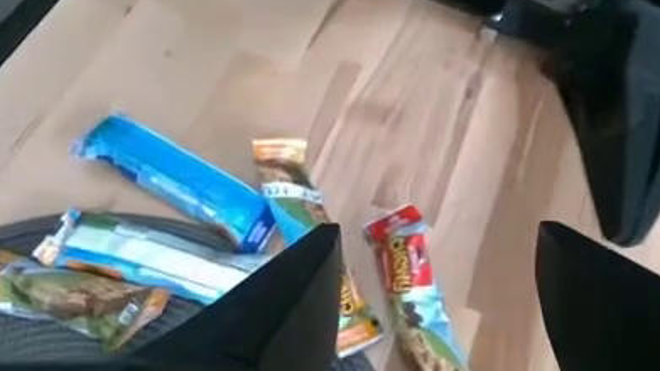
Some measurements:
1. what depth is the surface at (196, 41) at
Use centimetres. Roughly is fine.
40 centimetres
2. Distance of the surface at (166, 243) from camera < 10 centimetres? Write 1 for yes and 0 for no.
0
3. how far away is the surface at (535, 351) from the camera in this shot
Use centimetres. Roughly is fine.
32 centimetres
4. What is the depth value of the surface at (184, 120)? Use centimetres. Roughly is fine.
38 centimetres
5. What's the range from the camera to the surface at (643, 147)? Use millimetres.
170 millimetres
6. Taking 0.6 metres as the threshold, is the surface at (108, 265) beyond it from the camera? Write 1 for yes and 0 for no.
0
